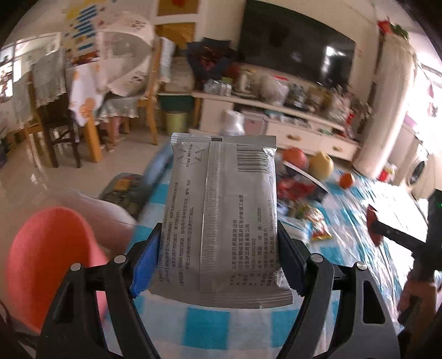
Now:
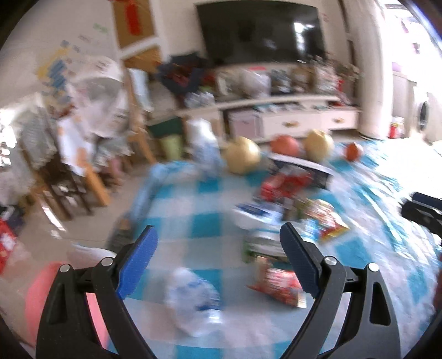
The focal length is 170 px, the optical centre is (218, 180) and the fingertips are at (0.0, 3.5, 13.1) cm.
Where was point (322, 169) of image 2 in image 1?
[322, 186]
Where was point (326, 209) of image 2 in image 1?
[319, 217]
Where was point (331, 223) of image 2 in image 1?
[321, 229]
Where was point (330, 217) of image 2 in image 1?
[321, 224]
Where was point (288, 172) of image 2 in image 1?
[298, 179]
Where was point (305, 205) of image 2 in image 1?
[305, 209]
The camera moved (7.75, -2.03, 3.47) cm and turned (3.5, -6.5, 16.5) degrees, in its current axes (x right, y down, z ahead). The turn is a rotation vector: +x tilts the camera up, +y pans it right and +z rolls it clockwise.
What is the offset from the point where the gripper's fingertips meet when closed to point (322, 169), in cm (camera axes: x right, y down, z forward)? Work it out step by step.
In image 1: (322, 186)
Lens distortion: too large to triangulate
Depth by eye ≈ 28.6 cm
Right of the camera ≈ 20.3 cm
Down from the camera ≈ -2.2 cm
Offset = (right, down, depth) - fingertips = (20.3, -2.2, 28.6) - (0.0, 3.5, 13.1) = (20.3, -5.7, 15.5) cm
Would closing now pinch that exact spot? no
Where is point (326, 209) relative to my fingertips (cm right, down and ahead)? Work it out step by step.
In image 1: (319, 217)
Lens distortion: too large to triangulate
Depth by eye ≈ 22.5 cm
Right of the camera ≈ 16.9 cm
Down from the camera ≈ 4.6 cm
Offset = (right, down, depth) - fingertips = (16.9, 4.6, 22.5) - (0.0, 3.5, 13.1) = (16.9, 1.1, 9.4) cm
Would closing now pinch that exact spot? no
